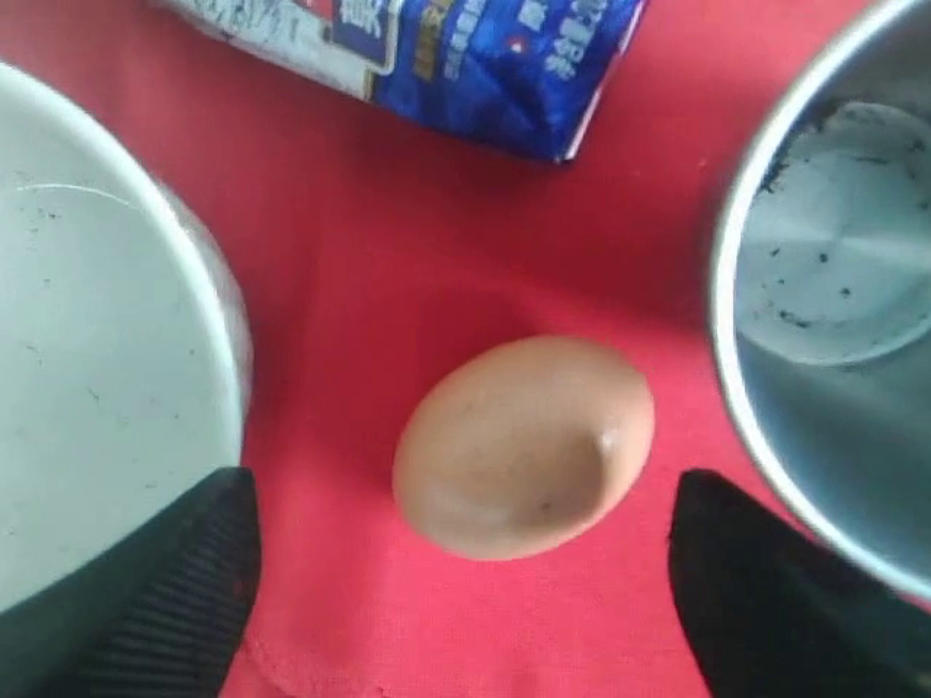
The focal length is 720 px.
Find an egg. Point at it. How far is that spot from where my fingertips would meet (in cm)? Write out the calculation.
Where the fingertips would meet: at (471, 522), depth ~ 12.0 cm
Egg: at (524, 444), depth ~ 13.8 cm
Forward = object depth - fingertip depth = 13.8 - 12.0 = 1.8 cm
Right of the fingertips ~ 1.0 cm
Down from the fingertips ~ -1.0 cm
Straight-line distance = sqrt(forward**2 + right**2 + down**2) = sqrt(1.8**2 + 1.0**2 + (-1.0)**2) = 2.3 cm
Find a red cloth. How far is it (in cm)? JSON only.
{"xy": [437, 218], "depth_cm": 16.5}
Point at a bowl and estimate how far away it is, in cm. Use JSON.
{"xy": [88, 364], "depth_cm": 18.3}
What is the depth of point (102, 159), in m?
0.120
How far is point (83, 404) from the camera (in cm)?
18.5
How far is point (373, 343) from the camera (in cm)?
17.3
